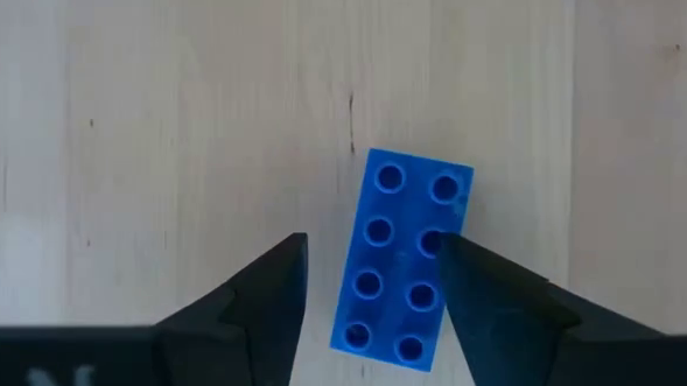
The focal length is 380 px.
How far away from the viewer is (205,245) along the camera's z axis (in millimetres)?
138

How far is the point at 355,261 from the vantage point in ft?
0.36

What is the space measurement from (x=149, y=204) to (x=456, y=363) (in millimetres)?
124

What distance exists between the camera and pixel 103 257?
0.14 metres

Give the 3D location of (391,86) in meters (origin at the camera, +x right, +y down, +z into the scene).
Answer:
(0.016, -0.037, 0.132)

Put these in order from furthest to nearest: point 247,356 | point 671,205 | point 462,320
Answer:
point 671,205
point 462,320
point 247,356

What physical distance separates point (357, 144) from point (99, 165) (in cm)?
9.8

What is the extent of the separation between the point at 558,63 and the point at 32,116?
0.19 metres

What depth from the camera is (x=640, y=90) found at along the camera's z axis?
0.12 meters

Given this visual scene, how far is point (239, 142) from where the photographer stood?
137 mm

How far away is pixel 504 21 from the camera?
12.9cm

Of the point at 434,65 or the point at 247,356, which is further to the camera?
the point at 434,65

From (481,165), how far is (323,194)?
5.5cm

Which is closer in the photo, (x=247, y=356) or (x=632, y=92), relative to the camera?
(x=247, y=356)

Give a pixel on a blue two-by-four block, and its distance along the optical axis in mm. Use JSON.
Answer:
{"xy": [405, 259], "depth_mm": 109}

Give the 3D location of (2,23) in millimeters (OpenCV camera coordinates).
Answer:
(-134, -66, 146)

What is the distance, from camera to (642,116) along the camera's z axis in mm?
125

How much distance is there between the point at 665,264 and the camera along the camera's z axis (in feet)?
0.41
